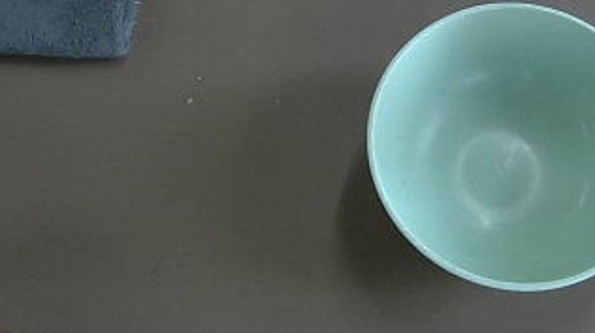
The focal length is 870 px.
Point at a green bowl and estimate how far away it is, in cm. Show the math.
Position in the image: (518, 136)
Edge pixels: (517, 4), (517, 288)
Apparent size = 288 - 4 = 284 px
True size ~ 13.2 cm
Distance from the camera = focal length * true size / apparent size = 870 * 13.2 / 284 = 40.4 cm
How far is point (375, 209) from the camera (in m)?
0.438
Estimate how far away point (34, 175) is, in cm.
44.5
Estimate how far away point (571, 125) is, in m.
0.428
